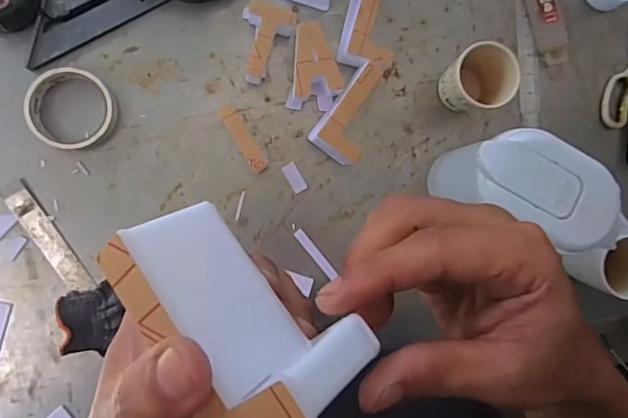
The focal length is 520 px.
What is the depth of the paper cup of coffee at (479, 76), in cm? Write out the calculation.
Edges: (437, 82), (520, 82)
Actual size ≈ 9.8 cm
Size in pixels = 520 − 437 = 83 px
Distance = focal length × actual size / size in pixels = 520 × 9.8 / 83 = 61.4 cm
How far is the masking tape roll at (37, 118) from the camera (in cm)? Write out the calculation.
Edges: (22, 108), (118, 108)
Actual size ≈ 10.5 cm
Size in pixels = 118 − 22 = 96 px
Distance = focal length × actual size / size in pixels = 520 × 10.5 / 96 = 56.9 cm
